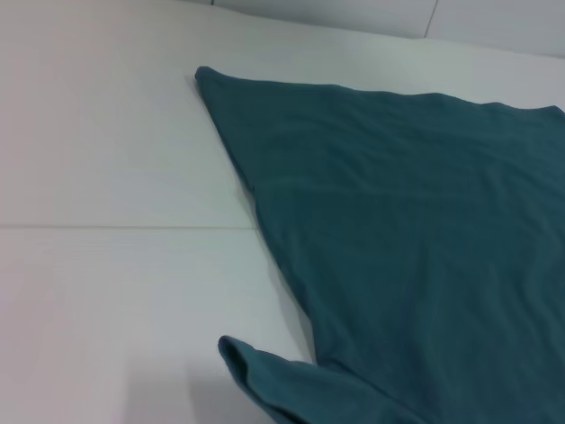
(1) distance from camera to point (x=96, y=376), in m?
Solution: About 0.272 meters
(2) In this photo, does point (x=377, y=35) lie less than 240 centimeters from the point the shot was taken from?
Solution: Yes
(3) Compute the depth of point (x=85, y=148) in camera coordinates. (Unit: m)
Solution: About 0.448 meters
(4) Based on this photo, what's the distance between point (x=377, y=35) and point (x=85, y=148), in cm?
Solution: About 65.9 centimeters
